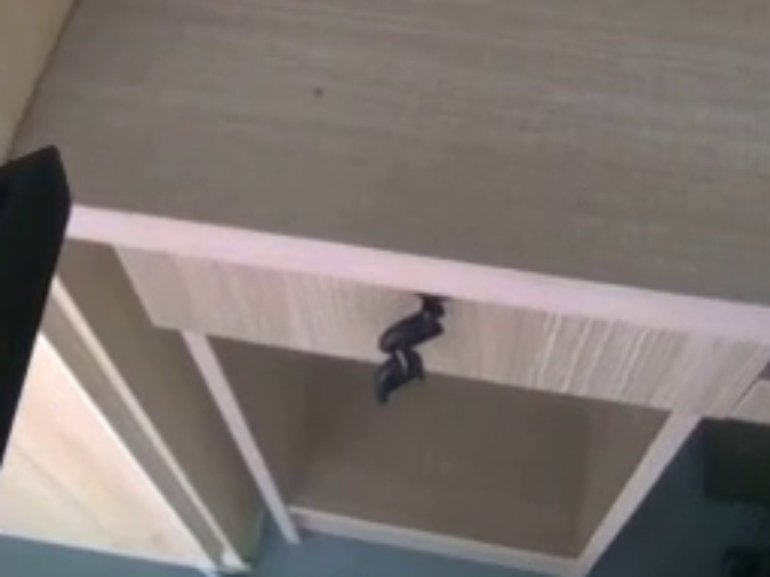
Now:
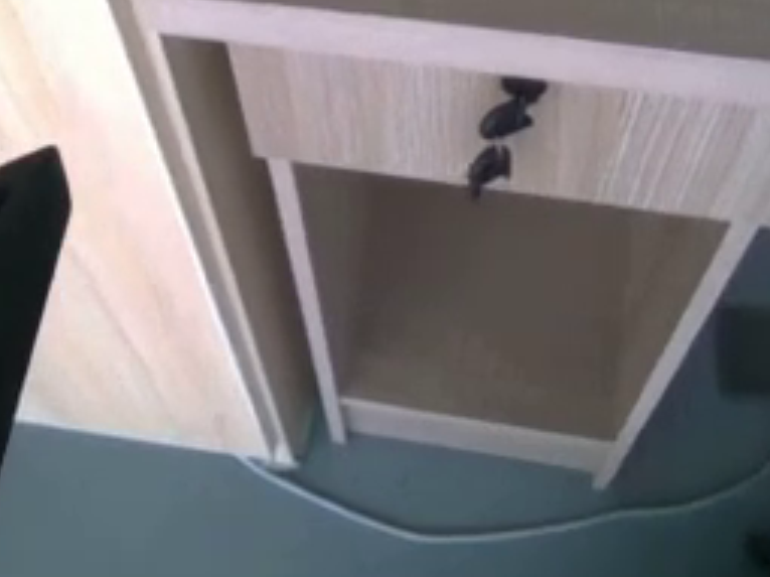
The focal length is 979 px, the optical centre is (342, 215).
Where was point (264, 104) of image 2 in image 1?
[158, 289]
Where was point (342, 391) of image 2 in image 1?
[290, 502]
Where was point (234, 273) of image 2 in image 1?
[150, 423]
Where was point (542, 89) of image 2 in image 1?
[450, 304]
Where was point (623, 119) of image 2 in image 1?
[545, 331]
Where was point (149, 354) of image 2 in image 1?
[72, 486]
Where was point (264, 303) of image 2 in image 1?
[193, 436]
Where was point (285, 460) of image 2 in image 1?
[234, 564]
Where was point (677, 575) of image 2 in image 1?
out of view
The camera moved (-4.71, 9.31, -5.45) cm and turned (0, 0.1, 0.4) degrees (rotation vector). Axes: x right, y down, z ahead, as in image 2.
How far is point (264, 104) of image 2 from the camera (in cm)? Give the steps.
In image 1: (158, 289)
Lens distortion: small
Corrected for the turn = (158, 289) rotated by (0, -0.1, -0.4) degrees = (157, 290)
Parallax in y = 290 − 104 = 186 px
Pixels from centre = 290 − 215 = 75 px
Depth = (focal length × move down − pixels from centre × move ahead) ÷ parallax = (979 × 9.31 − 75 × (-5.45)) ÷ 186 = (9114.49 − (-408.75)) ÷ 186 = 9523.24 ÷ 186 = 51.2 cm
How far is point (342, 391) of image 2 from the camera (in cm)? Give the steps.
In image 1: (290, 502)
Lens distortion: small
Corrected for the turn = (290, 502) rotated by (0, -0.1, -0.4) degrees = (290, 502)
Parallax in y = 502 − 391 = 111 px
Pixels from centre = 502 − 215 = 287 px
Depth = (focal length × move down − pixels from centre × move ahead) ÷ parallax = (979 × 9.31 − 287 × (-5.45)) ÷ 111 = (9114.49 − (-1564.15)) ÷ 111 = 10678.64 ÷ 111 = 96.2 cm
